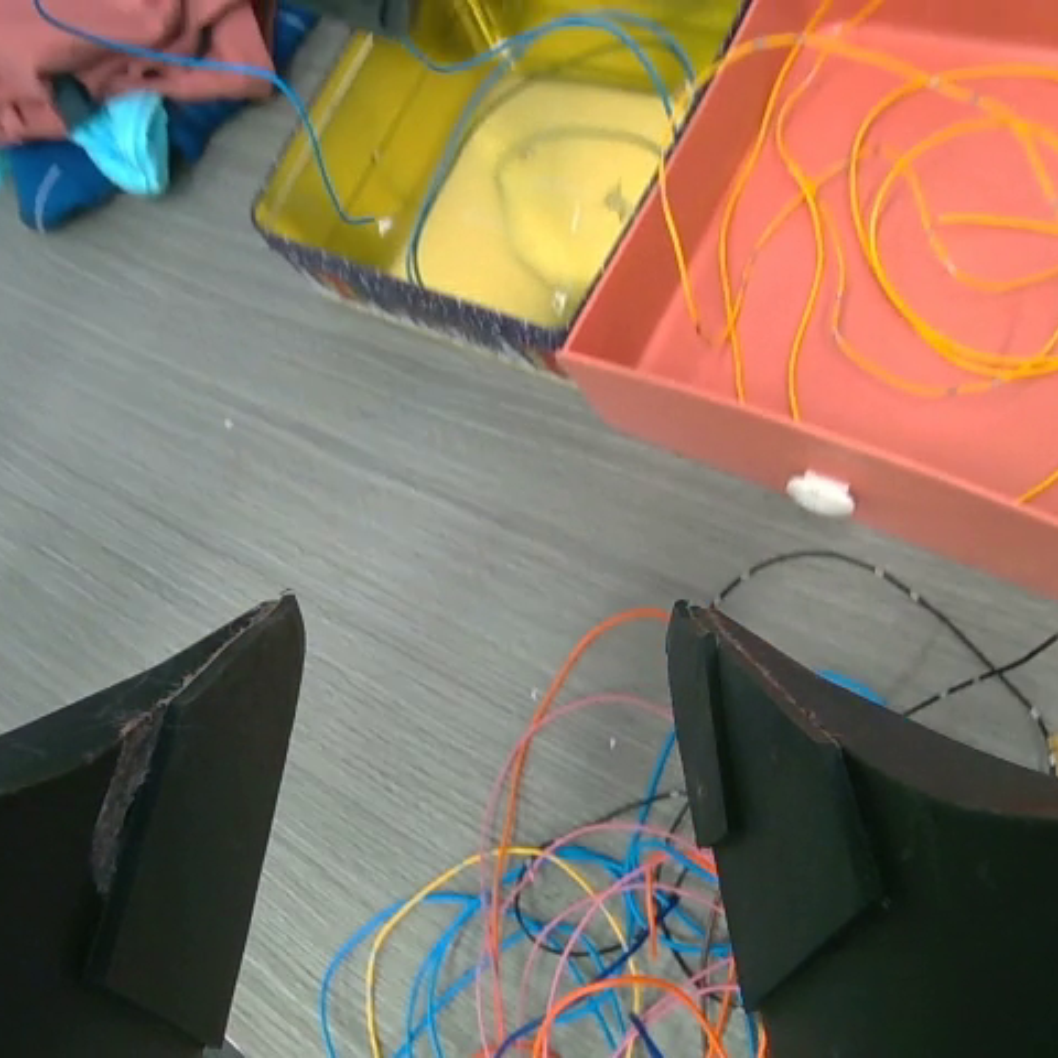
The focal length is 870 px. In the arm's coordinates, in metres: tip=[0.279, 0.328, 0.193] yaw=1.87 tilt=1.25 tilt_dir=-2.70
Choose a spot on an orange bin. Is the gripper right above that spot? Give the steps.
Orange bin: pixel (970, 397)
Where the gripper would land: (679, 738)
Gap right in the picture ≈ 0.108 m
Gap up in the picture ≈ 0.110 m
Picture right, in the arm's axes = (cos(yaw), sin(yaw)) = (cos(1.87), sin(1.87)) = (-0.295, 0.956)
Picture up, in the arm's axes = (-sin(yaw), cos(yaw)) = (-0.956, -0.295)
Move = gap right * picture right + gap up * picture up = 0.108 * (-0.295, 0.956) + 0.110 * (-0.956, -0.295) = (-0.137, 0.071) m
New position = tip + move = (0.279, 0.328) + (-0.137, 0.071) = (0.142, 0.399) m
Length of the move = sqrt((-0.137)^2 + 0.071^2) = 0.154 m
Lined up (within 0.02 m)? 0.154 >= 0.02, so no
